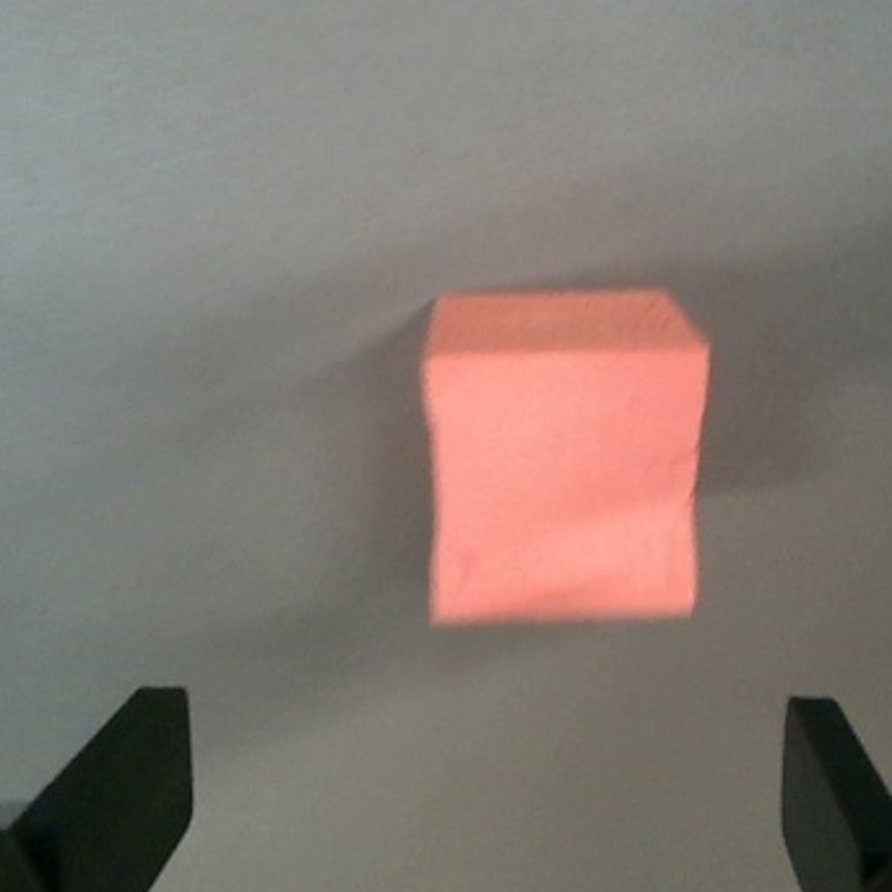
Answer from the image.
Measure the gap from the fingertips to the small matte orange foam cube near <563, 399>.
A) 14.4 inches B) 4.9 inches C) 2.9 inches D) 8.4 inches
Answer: C)
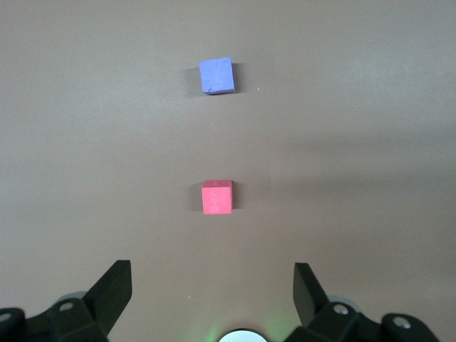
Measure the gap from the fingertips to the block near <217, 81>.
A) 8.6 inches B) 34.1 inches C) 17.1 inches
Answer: C)
